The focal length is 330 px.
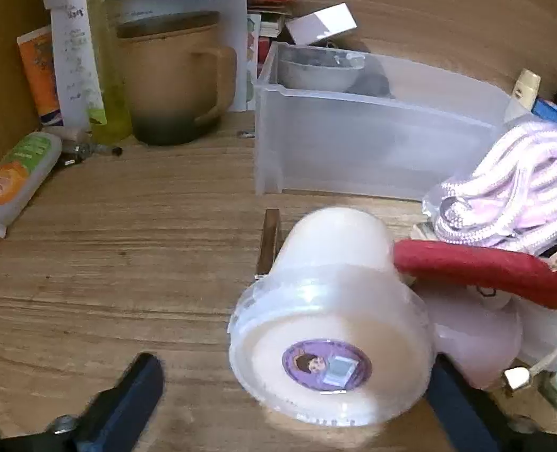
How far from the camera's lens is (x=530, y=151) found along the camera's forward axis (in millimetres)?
151

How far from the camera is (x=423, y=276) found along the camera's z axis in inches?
3.79

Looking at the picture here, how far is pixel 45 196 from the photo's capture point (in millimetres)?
226

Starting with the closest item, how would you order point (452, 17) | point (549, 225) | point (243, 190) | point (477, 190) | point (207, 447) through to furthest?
point (207, 447) < point (549, 225) < point (477, 190) < point (243, 190) < point (452, 17)

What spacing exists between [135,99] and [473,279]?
10.63 inches

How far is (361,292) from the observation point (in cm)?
8.0

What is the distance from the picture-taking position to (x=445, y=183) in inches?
6.93

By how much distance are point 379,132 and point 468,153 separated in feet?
0.220

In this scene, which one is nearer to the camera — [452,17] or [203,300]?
[203,300]

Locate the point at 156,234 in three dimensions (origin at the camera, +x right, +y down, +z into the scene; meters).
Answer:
(-0.076, 0.004, 0.192)

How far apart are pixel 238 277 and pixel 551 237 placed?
0.172m

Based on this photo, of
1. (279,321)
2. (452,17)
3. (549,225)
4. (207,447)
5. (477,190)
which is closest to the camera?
(279,321)

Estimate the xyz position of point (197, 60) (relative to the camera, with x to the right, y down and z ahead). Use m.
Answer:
(-0.064, -0.130, 0.227)

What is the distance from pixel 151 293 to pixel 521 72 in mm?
563

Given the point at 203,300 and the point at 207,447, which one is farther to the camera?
the point at 203,300

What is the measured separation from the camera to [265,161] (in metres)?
0.204

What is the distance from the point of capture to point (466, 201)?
0.161 meters

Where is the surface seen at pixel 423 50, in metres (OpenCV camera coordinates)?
(0.195, -0.251, 0.373)

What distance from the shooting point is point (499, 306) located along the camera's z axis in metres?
0.104

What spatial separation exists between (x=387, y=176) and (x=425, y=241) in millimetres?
122

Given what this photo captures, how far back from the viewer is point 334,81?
0.318m

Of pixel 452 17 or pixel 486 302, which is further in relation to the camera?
pixel 452 17

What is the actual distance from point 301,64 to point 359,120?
0.537 feet
